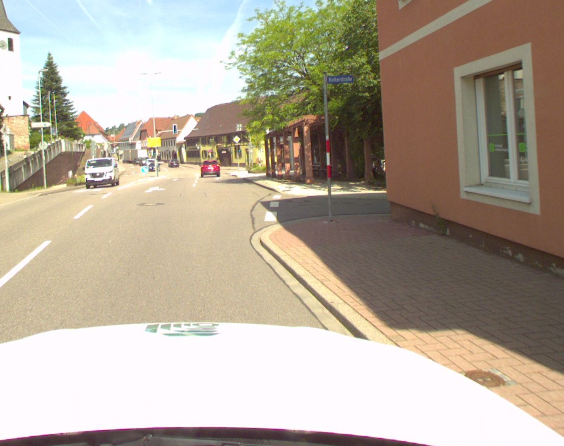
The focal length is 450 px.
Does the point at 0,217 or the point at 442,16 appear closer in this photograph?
the point at 442,16

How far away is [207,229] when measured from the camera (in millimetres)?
8958

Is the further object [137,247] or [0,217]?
[0,217]

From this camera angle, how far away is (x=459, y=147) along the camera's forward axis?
7.18 m

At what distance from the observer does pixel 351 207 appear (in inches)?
485

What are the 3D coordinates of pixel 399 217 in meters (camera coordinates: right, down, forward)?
(2.04, -0.16, 9.20)

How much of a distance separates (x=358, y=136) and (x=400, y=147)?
11206mm

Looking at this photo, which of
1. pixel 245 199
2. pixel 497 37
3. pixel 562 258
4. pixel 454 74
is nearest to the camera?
pixel 562 258

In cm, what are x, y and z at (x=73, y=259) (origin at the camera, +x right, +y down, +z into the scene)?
(-299, 56, 617)

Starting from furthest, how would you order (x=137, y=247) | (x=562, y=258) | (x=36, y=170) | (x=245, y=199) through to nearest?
(x=36, y=170) > (x=245, y=199) > (x=137, y=247) > (x=562, y=258)

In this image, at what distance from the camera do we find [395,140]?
28.9 ft

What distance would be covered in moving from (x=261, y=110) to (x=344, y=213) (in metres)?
15.3

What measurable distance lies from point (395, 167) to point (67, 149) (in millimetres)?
41929

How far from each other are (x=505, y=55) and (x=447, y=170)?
2.13 m

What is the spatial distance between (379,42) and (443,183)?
3309mm

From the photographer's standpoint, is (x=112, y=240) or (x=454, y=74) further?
(x=112, y=240)

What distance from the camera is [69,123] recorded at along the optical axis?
2525 inches

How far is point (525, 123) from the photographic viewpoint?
5.32 metres

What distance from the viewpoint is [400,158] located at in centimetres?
865

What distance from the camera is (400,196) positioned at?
8869 millimetres

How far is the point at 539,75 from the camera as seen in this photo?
499 centimetres

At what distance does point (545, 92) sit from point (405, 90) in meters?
3.33

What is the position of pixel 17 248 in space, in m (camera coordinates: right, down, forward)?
(-4.38, 0.48, 6.89)
